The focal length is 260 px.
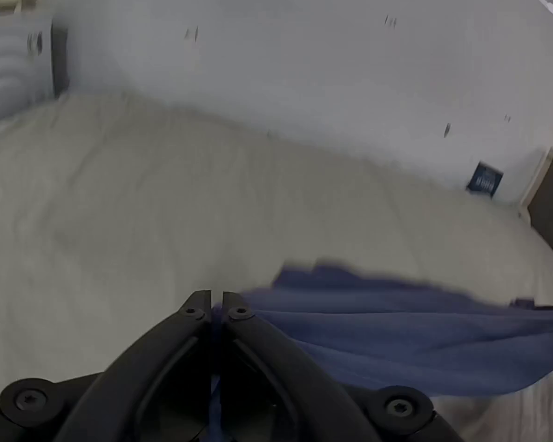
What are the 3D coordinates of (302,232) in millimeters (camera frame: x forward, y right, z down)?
(457, 45, 20)

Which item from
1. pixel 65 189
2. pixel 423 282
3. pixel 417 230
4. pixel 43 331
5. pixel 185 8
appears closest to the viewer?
pixel 43 331

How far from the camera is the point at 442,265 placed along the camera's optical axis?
0.49 m

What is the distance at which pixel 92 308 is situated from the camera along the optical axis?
0.24 metres

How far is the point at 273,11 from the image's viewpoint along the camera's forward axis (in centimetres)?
66.4

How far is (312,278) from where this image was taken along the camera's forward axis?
37.1 cm

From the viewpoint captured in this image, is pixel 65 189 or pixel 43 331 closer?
pixel 43 331

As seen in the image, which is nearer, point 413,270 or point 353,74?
point 413,270

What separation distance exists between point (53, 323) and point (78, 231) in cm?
14.9

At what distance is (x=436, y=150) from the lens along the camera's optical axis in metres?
0.89

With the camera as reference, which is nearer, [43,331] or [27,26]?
[43,331]

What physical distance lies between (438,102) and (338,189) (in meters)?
0.57

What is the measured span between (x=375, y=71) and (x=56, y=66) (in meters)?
1.39

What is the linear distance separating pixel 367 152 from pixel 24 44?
4.435 feet

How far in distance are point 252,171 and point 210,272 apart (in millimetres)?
288

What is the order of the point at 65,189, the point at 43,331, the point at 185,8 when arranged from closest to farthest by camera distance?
the point at 43,331 → the point at 65,189 → the point at 185,8

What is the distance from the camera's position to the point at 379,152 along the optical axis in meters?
0.93

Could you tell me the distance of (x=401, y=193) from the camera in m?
0.70

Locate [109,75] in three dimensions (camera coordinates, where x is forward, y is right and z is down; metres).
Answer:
(0.820, -0.673, -0.593)

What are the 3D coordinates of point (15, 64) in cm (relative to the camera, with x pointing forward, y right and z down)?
(48.7, -89.8, -52.2)

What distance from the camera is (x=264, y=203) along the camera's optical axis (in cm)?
48.8

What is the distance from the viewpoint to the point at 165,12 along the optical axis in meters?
0.67

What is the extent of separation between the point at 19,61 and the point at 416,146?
151.5cm
